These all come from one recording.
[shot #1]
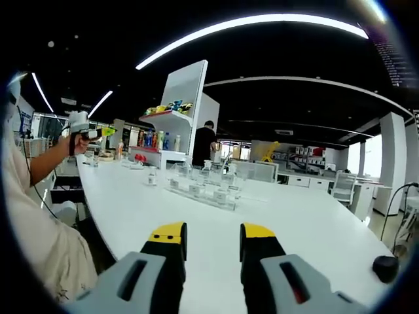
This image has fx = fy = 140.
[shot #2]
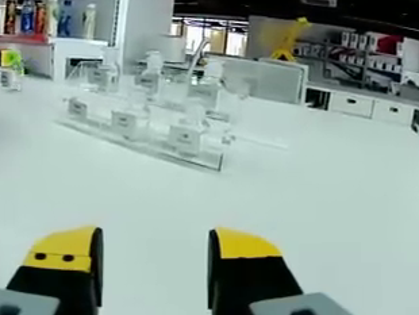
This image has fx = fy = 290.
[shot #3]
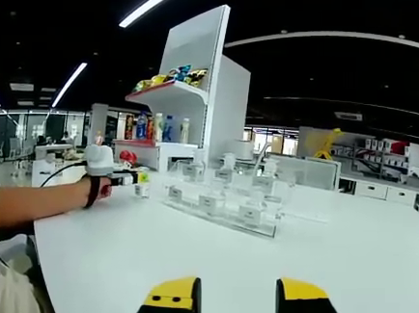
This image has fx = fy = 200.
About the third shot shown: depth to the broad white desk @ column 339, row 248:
315 millimetres
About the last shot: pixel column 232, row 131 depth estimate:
3706 millimetres
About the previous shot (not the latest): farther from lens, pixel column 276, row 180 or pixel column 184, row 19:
pixel column 184, row 19
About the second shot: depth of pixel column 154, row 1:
3152 millimetres
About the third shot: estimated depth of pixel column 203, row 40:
1422 millimetres
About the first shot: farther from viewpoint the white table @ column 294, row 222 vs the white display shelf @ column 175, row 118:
the white display shelf
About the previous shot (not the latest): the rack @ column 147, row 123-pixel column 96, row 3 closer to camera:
the rack @ column 147, row 123
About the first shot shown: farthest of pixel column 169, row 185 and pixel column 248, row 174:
pixel column 248, row 174
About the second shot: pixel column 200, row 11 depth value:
5075 millimetres
